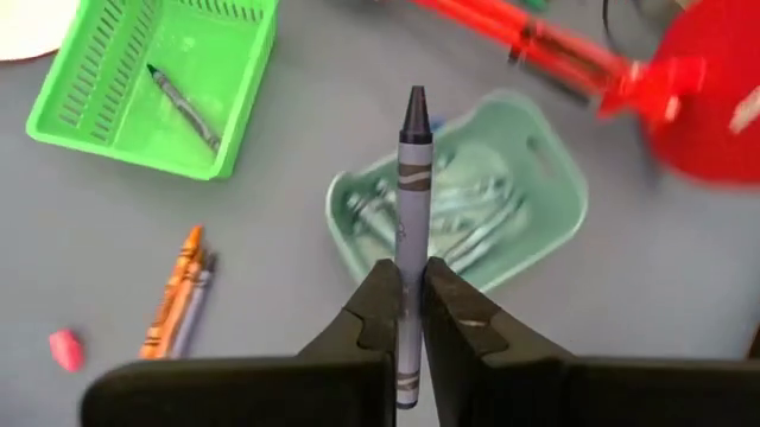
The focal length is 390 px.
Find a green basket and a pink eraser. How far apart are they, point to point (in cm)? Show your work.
Green basket: pixel (103, 113), depth ≈ 26.5 cm
Pink eraser: pixel (67, 351), depth ≈ 24.7 cm
Difference in the image plane ≈ 15.9 cm
Depth difference = 26.5 − 24.7 = 1.8 cm
Total distance = √(difference in the image plane² + depth difference²) = √(15.9² + 1.8²) = 16.0 cm
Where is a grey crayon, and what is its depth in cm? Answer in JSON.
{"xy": [416, 135], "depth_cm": 8.6}
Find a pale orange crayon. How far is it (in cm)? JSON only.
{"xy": [191, 247], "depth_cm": 26.7}
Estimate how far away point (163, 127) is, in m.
0.28
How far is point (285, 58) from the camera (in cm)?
30.4
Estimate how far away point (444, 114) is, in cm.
31.1
